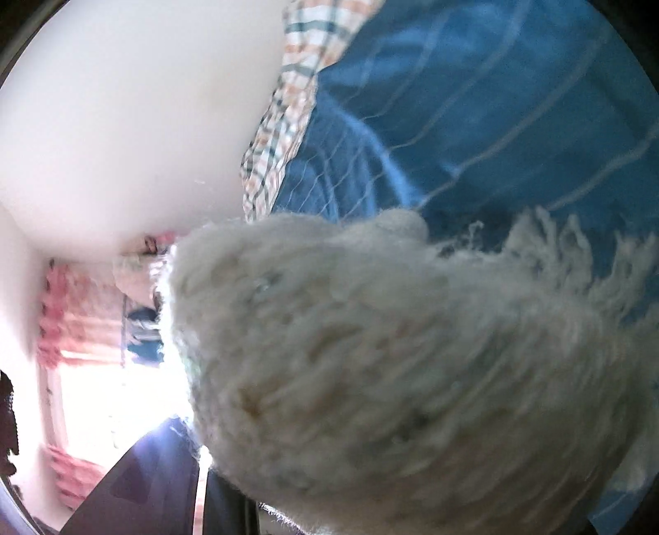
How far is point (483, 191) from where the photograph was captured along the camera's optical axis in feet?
0.516

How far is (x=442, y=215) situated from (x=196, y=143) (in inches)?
39.81

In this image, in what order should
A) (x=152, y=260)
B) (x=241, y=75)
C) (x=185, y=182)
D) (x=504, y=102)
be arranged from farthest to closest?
(x=152, y=260)
(x=185, y=182)
(x=241, y=75)
(x=504, y=102)

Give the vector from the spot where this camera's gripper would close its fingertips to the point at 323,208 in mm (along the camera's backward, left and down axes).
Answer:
(-281, 12, -151)

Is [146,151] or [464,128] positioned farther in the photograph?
[146,151]

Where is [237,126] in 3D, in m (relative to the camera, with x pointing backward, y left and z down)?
(-0.796, 0.350, -0.574)

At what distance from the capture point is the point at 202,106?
660mm

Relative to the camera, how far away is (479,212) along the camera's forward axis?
0.529 ft

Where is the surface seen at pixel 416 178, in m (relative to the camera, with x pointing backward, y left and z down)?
(-0.220, -0.083, -0.095)

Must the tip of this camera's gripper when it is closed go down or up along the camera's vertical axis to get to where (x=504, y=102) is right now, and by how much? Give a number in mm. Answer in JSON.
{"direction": "up", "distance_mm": 168}

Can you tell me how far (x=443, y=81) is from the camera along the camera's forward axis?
6.60 inches

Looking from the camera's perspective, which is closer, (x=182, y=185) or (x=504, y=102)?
(x=504, y=102)

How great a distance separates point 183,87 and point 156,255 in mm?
1333

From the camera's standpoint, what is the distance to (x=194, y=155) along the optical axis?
0.872 metres

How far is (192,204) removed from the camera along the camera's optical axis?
1173mm

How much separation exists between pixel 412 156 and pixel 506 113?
110 mm

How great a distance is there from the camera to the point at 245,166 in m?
1.010

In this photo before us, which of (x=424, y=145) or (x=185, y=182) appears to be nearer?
(x=424, y=145)

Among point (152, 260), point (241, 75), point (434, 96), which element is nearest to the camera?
point (434, 96)

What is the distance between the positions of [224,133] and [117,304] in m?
1.739

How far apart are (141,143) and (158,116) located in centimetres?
16.0

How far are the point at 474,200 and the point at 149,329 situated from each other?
6.032ft

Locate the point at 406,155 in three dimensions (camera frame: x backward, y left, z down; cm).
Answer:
(-22.8, -7.8, -12.4)

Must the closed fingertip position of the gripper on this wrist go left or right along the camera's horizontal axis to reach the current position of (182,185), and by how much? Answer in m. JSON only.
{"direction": "left", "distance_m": 0.711}

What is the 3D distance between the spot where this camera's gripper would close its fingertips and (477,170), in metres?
0.167

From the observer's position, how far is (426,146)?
204 mm

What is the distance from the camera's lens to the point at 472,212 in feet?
0.548
